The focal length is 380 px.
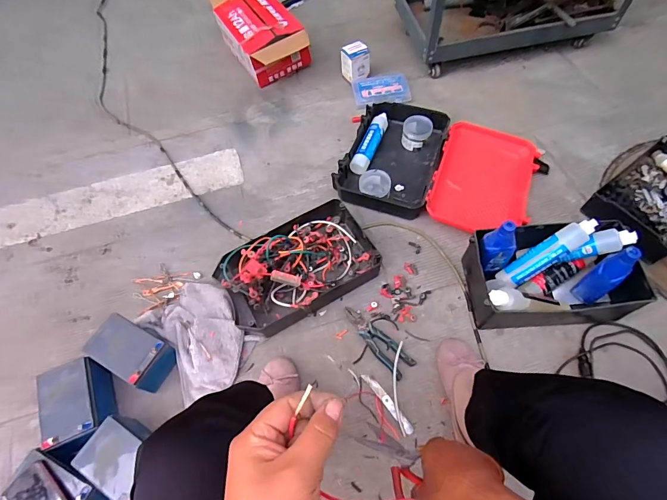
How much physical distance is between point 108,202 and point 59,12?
3.638 ft

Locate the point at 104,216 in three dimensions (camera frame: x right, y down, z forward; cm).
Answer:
(-63.9, -9.4, 107.1)

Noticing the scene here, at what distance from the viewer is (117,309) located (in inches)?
36.09

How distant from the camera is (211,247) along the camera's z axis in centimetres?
100.4

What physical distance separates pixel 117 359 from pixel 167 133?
0.755 metres

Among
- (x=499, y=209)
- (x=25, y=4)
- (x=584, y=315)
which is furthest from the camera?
(x=25, y=4)

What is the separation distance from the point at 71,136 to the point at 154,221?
473 mm

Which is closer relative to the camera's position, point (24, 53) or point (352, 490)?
point (352, 490)

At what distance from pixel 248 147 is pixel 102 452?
2.805 ft

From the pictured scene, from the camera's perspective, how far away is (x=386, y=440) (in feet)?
1.739

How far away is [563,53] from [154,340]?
5.024 ft

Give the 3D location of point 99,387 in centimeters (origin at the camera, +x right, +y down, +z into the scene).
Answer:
(-47.5, 27.9, 77.8)

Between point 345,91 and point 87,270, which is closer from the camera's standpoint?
point 87,270

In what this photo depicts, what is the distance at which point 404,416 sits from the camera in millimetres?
792

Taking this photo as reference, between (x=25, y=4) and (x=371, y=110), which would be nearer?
(x=371, y=110)

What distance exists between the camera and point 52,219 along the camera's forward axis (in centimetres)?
107.7

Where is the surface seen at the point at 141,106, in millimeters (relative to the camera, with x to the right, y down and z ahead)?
(-652, -488, 1304)

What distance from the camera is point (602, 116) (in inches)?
45.70

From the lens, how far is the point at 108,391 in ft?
2.608

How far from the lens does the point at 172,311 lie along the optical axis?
912 mm

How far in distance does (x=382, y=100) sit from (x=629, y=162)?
2.357 feet

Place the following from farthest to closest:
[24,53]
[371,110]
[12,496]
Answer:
[24,53] > [371,110] > [12,496]

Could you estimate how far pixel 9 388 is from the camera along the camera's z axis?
2.742ft
